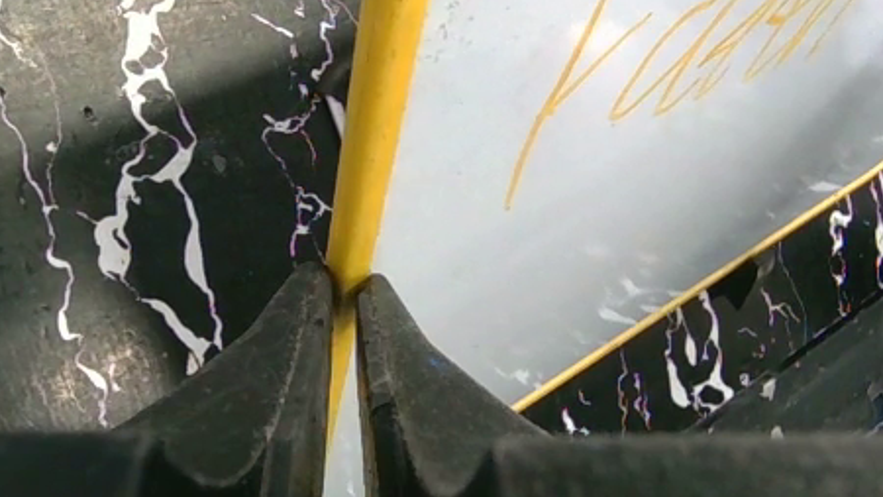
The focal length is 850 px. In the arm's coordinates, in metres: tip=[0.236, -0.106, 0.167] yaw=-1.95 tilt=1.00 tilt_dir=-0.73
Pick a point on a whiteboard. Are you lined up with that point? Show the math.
Whiteboard: at (725, 4)
Going straight down, the gripper lands at: (127, 245)
Offset right in the picture: about 0.057 m
Offset up in the picture: about 0.049 m
Picture right, in the arm's axes = (cos(yaw), sin(yaw)) = (cos(-1.95), sin(-1.95)) = (-0.370, -0.929)
Picture up, in the arm's axes = (-sin(yaw), cos(yaw)) = (0.929, -0.370)
Move = offset right * picture right + offset up * picture up = 0.057 * (-0.370, -0.929) + 0.049 * (0.929, -0.370) = (0.024, -0.071) m
New position = tip + move = (0.236, -0.106) + (0.024, -0.071) = (0.260, -0.177) m
Distance to move = sqrt(0.024^2 + (-0.071)^2) = 0.075 m
Lined up (within 0.02 m)? 0.075 >= 0.02, so no
